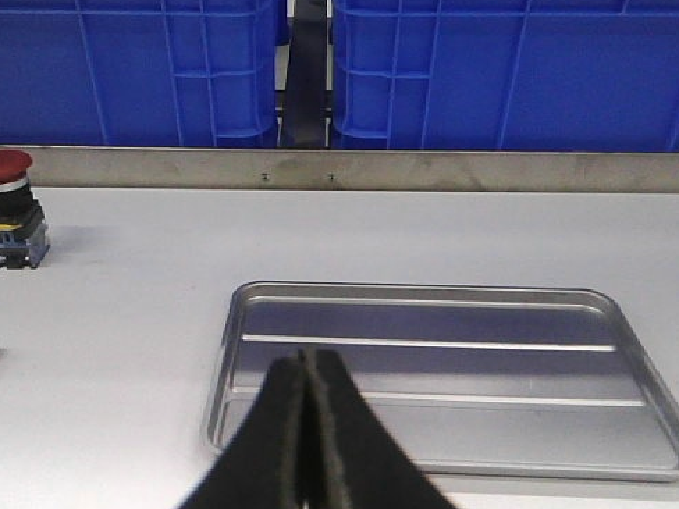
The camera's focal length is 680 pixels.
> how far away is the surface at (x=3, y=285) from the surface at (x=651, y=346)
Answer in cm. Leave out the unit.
41
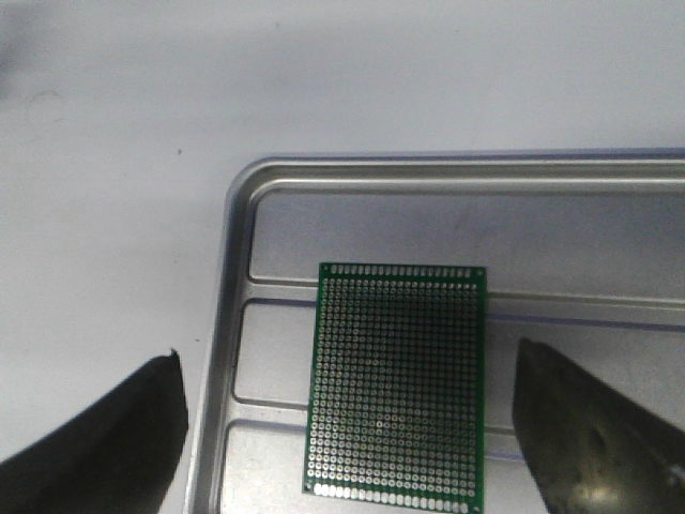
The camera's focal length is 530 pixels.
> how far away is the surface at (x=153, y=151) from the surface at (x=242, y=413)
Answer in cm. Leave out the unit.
12
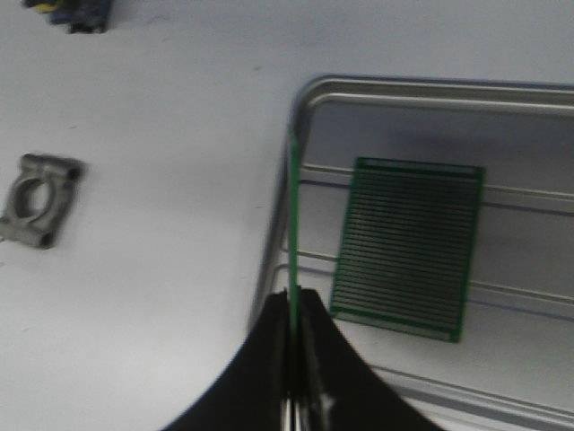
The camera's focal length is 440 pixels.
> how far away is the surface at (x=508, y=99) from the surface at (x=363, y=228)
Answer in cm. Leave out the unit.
9
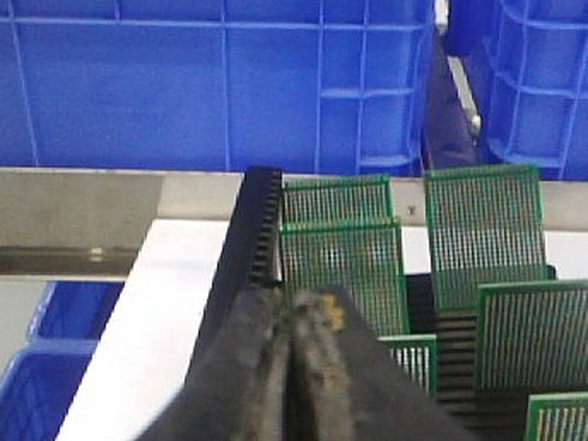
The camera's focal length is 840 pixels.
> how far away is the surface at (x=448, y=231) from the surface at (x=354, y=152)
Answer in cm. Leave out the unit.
16
